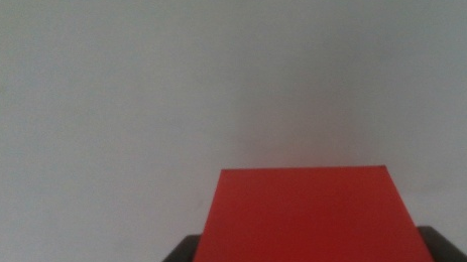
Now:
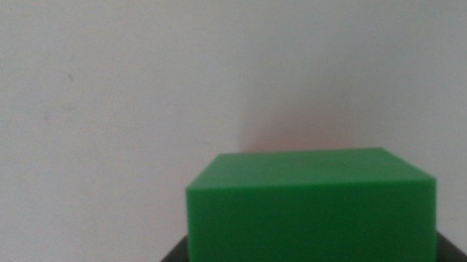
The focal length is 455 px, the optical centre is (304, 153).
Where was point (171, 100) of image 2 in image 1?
[137, 83]
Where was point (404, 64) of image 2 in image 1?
[416, 26]
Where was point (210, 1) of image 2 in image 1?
out of view
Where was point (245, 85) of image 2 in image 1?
[226, 60]
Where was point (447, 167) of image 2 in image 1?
[460, 142]
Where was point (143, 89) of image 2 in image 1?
[100, 71]
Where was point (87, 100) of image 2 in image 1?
[31, 89]
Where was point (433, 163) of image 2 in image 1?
[444, 138]
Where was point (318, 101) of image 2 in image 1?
[314, 75]
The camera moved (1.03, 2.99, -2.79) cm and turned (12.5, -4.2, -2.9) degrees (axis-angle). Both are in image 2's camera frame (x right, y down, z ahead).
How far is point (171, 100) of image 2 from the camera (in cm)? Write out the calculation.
In image 1: (137, 83)
Lens distortion: small
Without the rotation = (137, 83) rotated by (-12.5, 4.2, 2.9) degrees = (177, 176)
Disparity in y = 176 - 100 = 76 px
Pixels from centre = 176 - 153 = 23 px
Depth = (focal length × move down - pixels from centre × move ahead) / disparity = (455 × 2.99 - 23 × (-2.79)) / 76 = (1360.45 - (-64.17)) / 76 = 1424.62 / 76 = 18.7 cm
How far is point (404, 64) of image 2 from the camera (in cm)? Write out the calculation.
In image 1: (416, 26)
Lens distortion: small
Without the rotation = (416, 26) rotated by (-12.5, 4.2, 2.9) degrees = (451, 133)
Disparity in y = 133 - 64 = 69 px
Pixels from centre = 133 - 153 = -20 px
Depth = (focal length × move down - pixels from centre × move ahead) / disparity = (455 × 2.99 - (-20) × (-2.79)) / 69 = (1360.45 - 55.8) / 69 = 1304.65 / 69 = 18.9 cm
